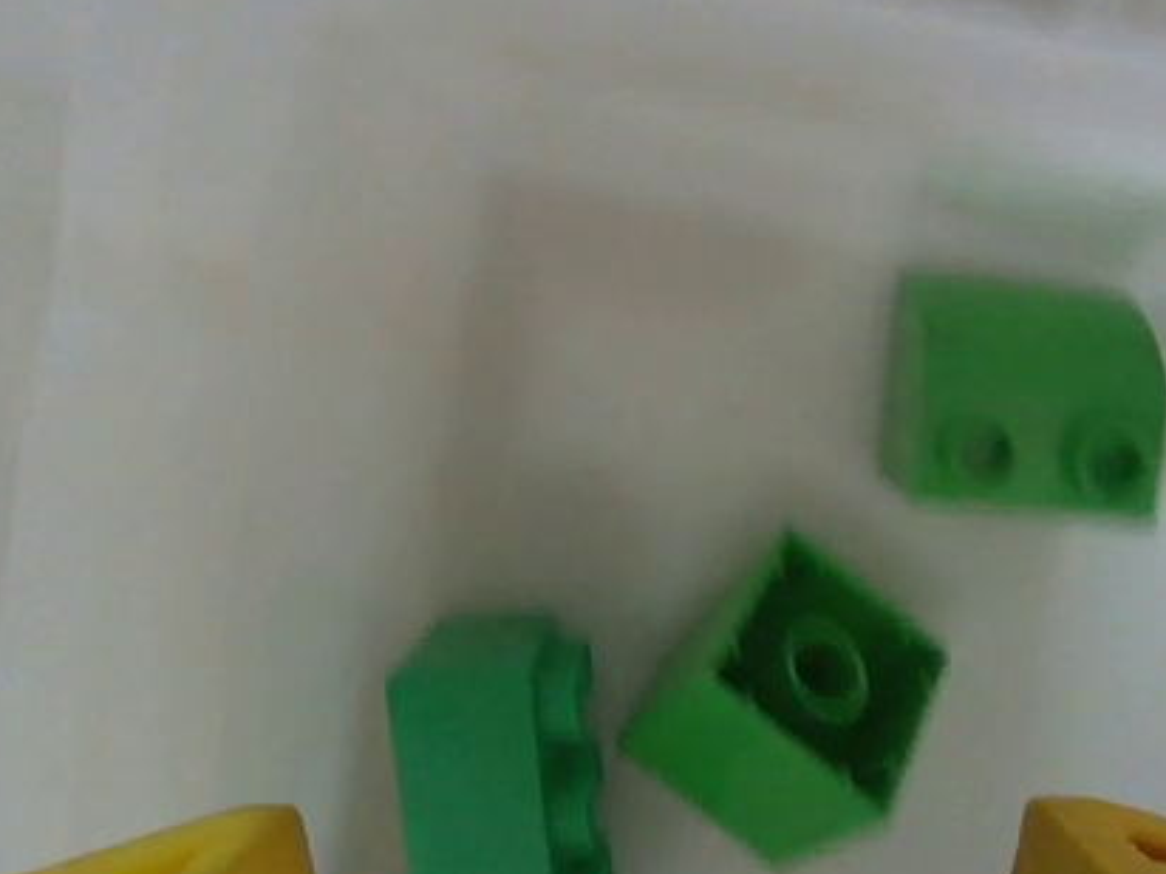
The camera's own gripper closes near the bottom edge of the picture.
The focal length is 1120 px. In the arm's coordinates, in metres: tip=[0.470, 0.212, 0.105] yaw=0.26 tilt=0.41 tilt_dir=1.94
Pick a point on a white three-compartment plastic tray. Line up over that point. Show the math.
White three-compartment plastic tray: pixel (275, 272)
Going straight down, the gripper lands at: (678, 681)
Offset right in the image ≈ -0.034 m
Offset up in the image ≈ 0.050 m
Image right, in the arm's axes = (cos(yaw), sin(yaw)) = (cos(0.26), sin(0.26)) = (0.966, 0.257)
Image up, in the arm's axes = (-sin(yaw), cos(yaw)) = (-0.257, 0.966)
Move = offset right × image right + offset up × image up = -0.034 × (0.966, 0.257) + 0.050 × (-0.257, 0.966) = (-0.046, 0.040) m
Goal = tip + move = (0.470, 0.212) + (-0.046, 0.040) = (0.424, 0.252) m
Length of the move = √((-0.046)² + 0.040²) = 0.061 m
Lined up before moving (within 0.02 m)? 0.061 ≥ 0.02, so no
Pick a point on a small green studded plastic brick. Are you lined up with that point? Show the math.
Small green studded plastic brick: pixel (496, 759)
Going straight down, the gripper lands at: (678, 681)
Offset right in the image ≈ -0.024 m
Offset up in the image ≈ -0.008 m
Image right, in the arm's axes = (cos(yaw), sin(yaw)) = (cos(0.26), sin(0.26)) = (0.966, 0.257)
Image up, in the arm's axes = (-sin(yaw), cos(yaw)) = (-0.257, 0.966)
Move = offset right × image right + offset up × image up = -0.024 × (0.966, 0.257) + (-0.008) × (-0.257, 0.966) = (-0.021, -0.014) m
Goal = tip + move = (0.470, 0.212) + (-0.021, -0.014) = (0.449, 0.198) m
Length of the move = √((-0.021)² + (-0.014)²) = 0.025 m
Lined up (within 0.02 m)? 0.025 ≥ 0.02, so no
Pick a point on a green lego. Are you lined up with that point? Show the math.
Green lego: pixel (1031, 400)
Going straight down, the gripper lands at: (678, 681)
Offset right in the image ≈ 0.044 m
Offset up in the image ≈ 0.038 m
Image right, in the arm's axes = (cos(yaw), sin(yaw)) = (cos(0.26), sin(0.26)) = (0.966, 0.257)
Image up, in the arm's axes = (-sin(yaw), cos(yaw)) = (-0.257, 0.966)
Move = offset right × image right + offset up × image up = 0.044 × (0.966, 0.257) + 0.038 × (-0.257, 0.966) = (0.033, 0.048) m
Goal = tip + move = (0.470, 0.212) + (0.033, 0.048) = (0.503, 0.260) m
Length of the move = √(0.033² + 0.048²) = 0.058 m
Lined up (within 0.02 m)? 0.058 ≥ 0.02, so no
